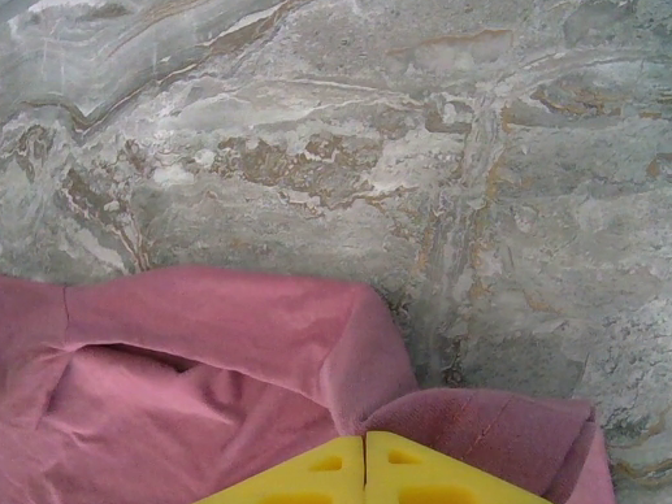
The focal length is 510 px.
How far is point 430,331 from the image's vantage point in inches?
10.11

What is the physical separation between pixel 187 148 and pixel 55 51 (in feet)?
0.621

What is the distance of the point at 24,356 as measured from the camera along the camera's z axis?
1.196 feet

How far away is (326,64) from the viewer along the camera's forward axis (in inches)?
12.06

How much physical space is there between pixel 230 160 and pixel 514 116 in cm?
17.8

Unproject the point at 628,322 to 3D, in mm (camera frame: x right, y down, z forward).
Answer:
(128, 31, 214)

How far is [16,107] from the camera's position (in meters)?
0.461

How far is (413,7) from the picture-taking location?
28.2 cm

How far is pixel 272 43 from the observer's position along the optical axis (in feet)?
1.076

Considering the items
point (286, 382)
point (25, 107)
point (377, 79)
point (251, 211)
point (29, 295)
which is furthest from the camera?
point (25, 107)

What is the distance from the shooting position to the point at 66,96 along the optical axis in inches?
16.78

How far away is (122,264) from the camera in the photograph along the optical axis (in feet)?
1.222

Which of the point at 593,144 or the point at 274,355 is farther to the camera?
the point at 274,355

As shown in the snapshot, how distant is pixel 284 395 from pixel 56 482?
0.208 metres

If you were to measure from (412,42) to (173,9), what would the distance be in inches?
7.70

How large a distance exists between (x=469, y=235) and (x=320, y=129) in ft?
0.367

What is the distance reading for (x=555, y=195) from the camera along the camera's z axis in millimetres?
235

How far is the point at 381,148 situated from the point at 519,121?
74 millimetres

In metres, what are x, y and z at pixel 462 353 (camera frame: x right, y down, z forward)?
(0.063, 0.051, 0.248)

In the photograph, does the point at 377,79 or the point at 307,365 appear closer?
the point at 307,365

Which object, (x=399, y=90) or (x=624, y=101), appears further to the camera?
(x=399, y=90)

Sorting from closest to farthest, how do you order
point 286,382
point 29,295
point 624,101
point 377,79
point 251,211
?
1. point 624,101
2. point 286,382
3. point 377,79
4. point 251,211
5. point 29,295

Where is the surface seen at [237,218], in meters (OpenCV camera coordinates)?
(-0.062, -0.021, 0.326)
